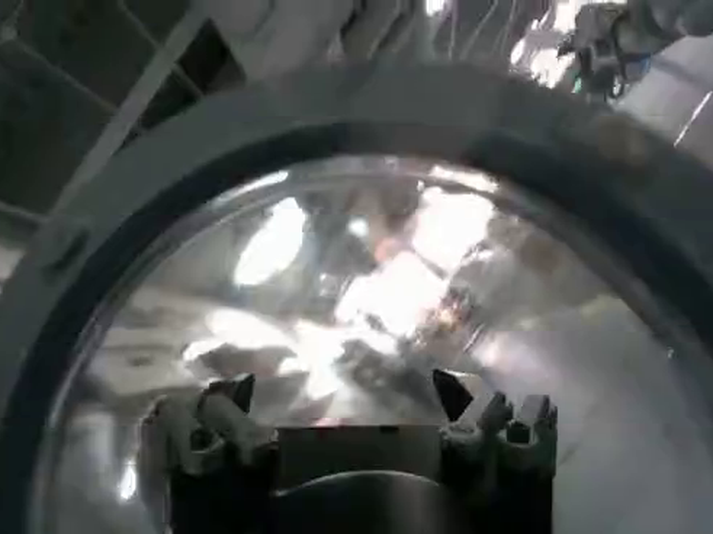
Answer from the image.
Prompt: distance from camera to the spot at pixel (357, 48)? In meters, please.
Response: From where the picture was taken, the spot at pixel (357, 48) is about 6.330m away.

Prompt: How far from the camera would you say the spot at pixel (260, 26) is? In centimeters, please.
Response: The distance between the lens and the spot at pixel (260, 26) is 400.7cm.

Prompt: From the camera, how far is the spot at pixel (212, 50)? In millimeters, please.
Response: The distance between the lens and the spot at pixel (212, 50) is 4572mm.

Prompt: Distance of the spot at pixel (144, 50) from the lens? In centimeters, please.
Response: Looking through the camera, the spot at pixel (144, 50) is about 380.0cm away.

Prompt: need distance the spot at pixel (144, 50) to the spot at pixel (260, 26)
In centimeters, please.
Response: The 3D distance between the spot at pixel (144, 50) and the spot at pixel (260, 26) comes to 97.3cm.

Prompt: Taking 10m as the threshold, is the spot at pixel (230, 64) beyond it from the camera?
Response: no

